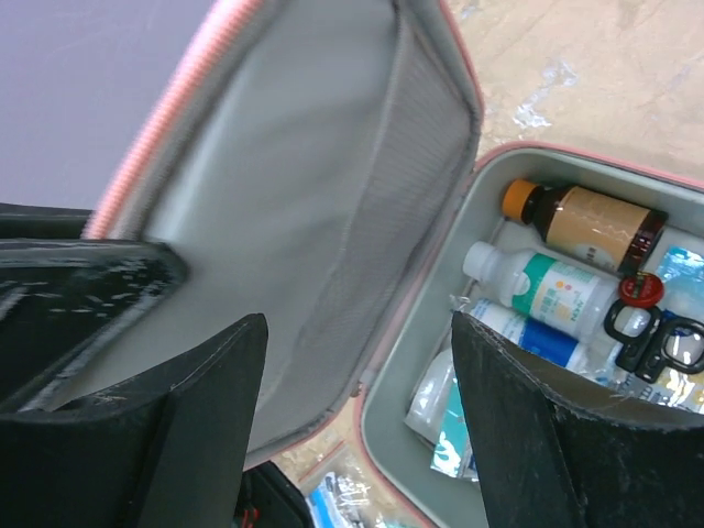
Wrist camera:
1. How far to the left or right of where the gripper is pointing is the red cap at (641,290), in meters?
0.184 meters right
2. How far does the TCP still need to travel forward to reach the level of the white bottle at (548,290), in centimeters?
9.0 centimeters
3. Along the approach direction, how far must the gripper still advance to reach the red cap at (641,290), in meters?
0.087 meters
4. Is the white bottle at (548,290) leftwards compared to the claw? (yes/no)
no
